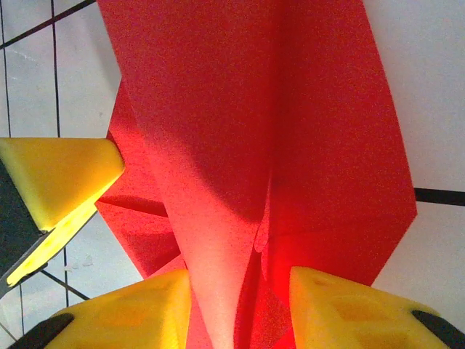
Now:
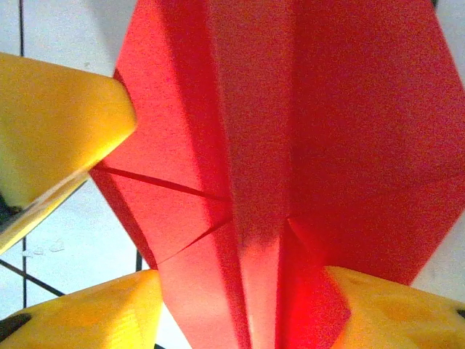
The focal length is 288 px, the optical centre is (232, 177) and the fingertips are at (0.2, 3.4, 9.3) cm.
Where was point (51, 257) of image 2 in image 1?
[84, 270]
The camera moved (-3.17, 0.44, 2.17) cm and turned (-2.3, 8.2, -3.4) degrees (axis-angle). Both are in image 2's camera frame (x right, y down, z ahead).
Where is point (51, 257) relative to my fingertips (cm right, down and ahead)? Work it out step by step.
In image 1: (84, 270)
Lens distortion: small
With the camera's turn undone = (84, 270) rotated by (2.3, -8.2, 3.4) degrees = (24, 254)
Parallax in x = 24 - 51 = -27 px
Pixels from centre = 24 - 232 = -208 px
Depth = (focal length * move right - pixels from centre * move ahead) / parallax = (288 * (-3.17) - (-208) * 2.17) / (-27) = (-912.96 - (-451.36)) / (-27) = -461.6 / (-27) = 17.1 cm
Right of the camera: about -10.9 cm
Down from the camera: about 4.8 cm
From the fingertips = (right, down, depth) - fingertips = (-10.9, 4.8, 17.1) - (0.2, 3.4, 9.3) = (-11.1, 1.4, 7.8) cm
Between the fingers? no
